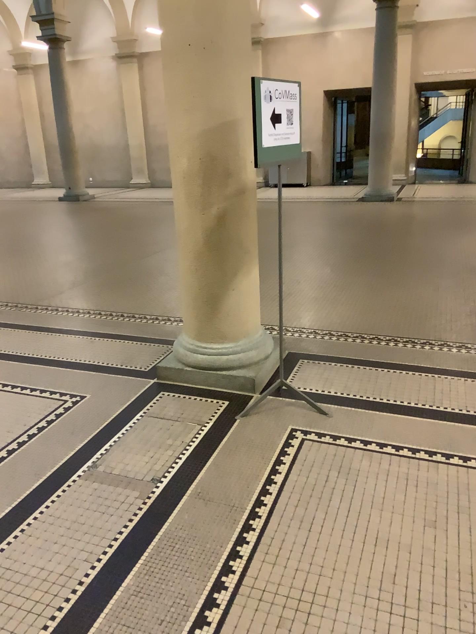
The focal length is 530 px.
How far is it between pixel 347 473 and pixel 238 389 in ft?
3.33

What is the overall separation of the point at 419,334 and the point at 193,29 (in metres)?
2.74

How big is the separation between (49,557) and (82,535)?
0.51 ft

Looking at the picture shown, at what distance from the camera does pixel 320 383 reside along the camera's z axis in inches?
135

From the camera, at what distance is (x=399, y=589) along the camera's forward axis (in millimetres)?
1889

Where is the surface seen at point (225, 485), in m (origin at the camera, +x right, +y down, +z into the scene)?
(-0.05, 0.83, 2.48)

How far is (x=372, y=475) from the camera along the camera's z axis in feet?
8.20

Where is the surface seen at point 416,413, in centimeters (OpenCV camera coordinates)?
(103, 59, 302)

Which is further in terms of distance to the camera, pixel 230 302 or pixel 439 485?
pixel 230 302

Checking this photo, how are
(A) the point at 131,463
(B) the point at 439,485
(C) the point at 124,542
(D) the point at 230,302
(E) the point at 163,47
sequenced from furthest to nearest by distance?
(D) the point at 230,302 → (E) the point at 163,47 → (A) the point at 131,463 → (B) the point at 439,485 → (C) the point at 124,542

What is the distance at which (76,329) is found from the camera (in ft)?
15.0

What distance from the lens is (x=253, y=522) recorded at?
2.23 meters

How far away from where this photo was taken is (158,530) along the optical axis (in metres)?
2.22

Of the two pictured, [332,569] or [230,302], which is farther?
[230,302]

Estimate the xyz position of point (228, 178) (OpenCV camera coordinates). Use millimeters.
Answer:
(-54, -799, 3188)

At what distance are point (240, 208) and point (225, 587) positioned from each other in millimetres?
2133

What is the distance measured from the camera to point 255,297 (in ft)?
11.7

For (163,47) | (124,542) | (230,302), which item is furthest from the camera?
(230,302)

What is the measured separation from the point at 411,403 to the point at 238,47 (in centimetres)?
231

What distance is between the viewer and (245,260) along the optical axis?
3381mm

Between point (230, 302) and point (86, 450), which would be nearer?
point (86, 450)

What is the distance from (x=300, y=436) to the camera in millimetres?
2857

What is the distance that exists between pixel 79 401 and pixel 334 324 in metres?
2.17
